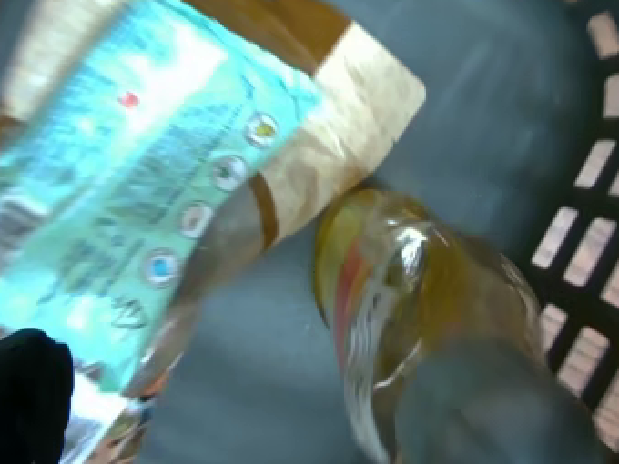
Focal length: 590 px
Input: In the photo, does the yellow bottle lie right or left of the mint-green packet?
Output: right
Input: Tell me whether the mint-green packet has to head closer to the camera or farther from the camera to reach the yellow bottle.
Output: closer
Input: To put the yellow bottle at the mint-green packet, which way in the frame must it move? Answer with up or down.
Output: up
